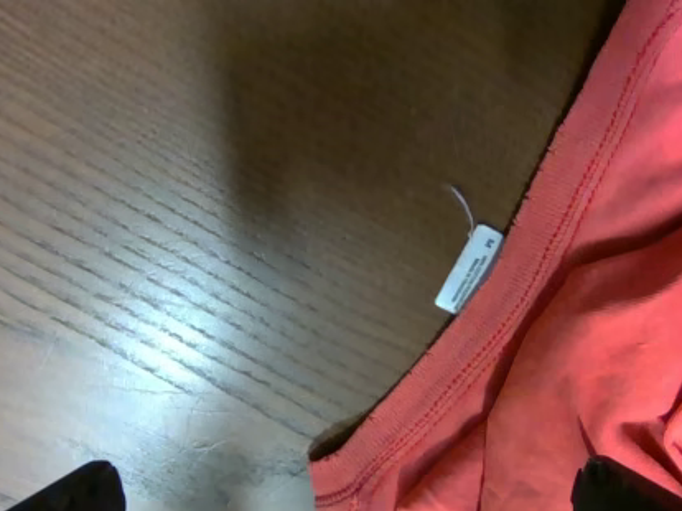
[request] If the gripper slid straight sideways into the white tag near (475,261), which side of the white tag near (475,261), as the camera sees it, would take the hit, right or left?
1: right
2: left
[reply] 2
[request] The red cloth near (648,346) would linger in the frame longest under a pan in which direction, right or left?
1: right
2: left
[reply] 1
